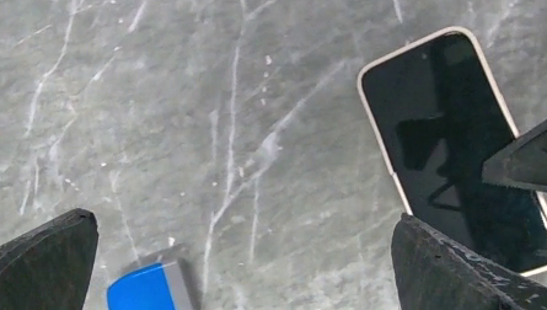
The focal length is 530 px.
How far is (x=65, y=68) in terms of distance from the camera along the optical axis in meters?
0.378

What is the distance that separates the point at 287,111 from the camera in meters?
0.378

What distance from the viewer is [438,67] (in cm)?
37.9

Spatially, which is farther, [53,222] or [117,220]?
[117,220]

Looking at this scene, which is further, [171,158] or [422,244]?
[171,158]

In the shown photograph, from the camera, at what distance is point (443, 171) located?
0.367m

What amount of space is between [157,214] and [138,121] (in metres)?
0.067

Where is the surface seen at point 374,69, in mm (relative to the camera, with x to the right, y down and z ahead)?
(72, -61, 380)

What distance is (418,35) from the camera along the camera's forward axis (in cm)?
38.9

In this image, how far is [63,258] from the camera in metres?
0.124

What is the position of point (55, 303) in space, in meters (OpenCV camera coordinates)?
(-0.050, 0.034, 0.120)

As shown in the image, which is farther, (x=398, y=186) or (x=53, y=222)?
(x=398, y=186)

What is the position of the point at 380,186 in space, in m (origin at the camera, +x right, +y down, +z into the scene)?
(0.075, 0.022, 0.373)

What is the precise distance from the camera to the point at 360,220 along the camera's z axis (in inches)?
14.52

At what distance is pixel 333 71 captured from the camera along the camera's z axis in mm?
383

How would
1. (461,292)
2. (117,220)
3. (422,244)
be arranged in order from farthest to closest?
1. (117,220)
2. (422,244)
3. (461,292)

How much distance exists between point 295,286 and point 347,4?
205 mm

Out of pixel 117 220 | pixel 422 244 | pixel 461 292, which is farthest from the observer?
pixel 117 220

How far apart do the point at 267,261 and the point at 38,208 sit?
0.162m

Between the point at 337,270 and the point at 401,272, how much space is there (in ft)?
0.754

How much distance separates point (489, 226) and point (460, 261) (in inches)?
11.24

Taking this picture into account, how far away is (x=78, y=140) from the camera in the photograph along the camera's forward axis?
37.1 centimetres

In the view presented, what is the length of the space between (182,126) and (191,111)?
0.040 feet
